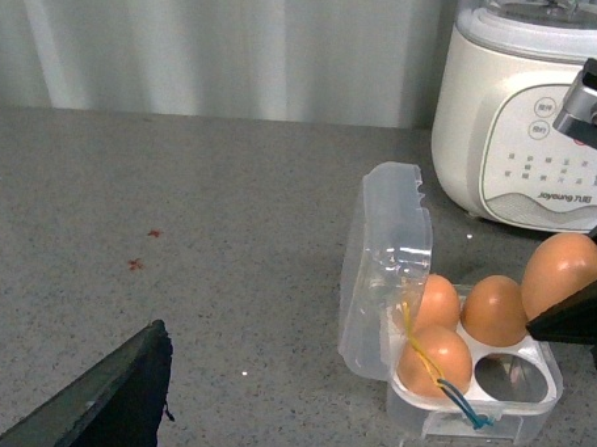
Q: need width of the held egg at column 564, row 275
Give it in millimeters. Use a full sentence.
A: Measured across, the held egg at column 564, row 275 comes to 47 mm.
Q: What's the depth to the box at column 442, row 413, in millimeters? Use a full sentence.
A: Along the camera's viewing axis, the box at column 442, row 413 is 287 mm out.
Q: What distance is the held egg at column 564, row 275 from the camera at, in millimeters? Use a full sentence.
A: The depth of the held egg at column 564, row 275 is 263 mm.
